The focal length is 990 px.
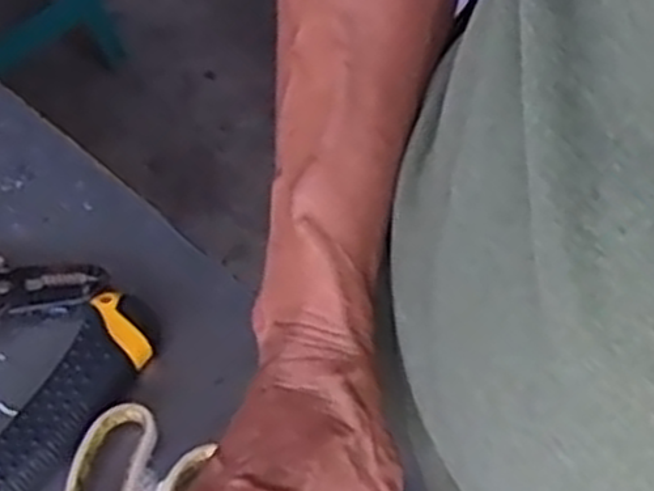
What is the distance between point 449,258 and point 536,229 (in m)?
0.052

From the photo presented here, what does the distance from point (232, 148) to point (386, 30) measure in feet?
3.994

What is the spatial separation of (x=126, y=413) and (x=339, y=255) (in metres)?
0.169

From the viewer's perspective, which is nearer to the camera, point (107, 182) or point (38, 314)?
point (38, 314)

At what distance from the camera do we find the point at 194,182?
1.567 m

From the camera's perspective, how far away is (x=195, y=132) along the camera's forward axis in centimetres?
161.0

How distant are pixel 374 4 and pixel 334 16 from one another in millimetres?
16

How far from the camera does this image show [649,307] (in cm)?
25.7

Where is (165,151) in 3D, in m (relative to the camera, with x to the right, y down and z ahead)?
(-0.260, -0.152, 1.592)

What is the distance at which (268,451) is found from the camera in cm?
34.5

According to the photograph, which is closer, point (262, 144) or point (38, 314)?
point (38, 314)

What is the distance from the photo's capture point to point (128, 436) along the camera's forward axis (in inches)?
19.41

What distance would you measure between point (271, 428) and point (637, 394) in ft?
0.451

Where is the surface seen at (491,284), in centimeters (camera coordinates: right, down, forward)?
(4.9, 1.2, 29.9)

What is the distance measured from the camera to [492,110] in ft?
1.004

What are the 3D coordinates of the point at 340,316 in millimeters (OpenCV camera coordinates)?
(5, 27, 374)

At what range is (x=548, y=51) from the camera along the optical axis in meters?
0.275

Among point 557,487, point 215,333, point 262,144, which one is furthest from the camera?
point 262,144

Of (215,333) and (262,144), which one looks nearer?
(215,333)

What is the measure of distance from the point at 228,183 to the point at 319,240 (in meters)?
1.202

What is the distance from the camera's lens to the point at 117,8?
165.6 cm

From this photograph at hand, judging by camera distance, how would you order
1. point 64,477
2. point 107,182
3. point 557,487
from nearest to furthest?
point 557,487 → point 64,477 → point 107,182

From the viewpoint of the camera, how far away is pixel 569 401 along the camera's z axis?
0.273 m
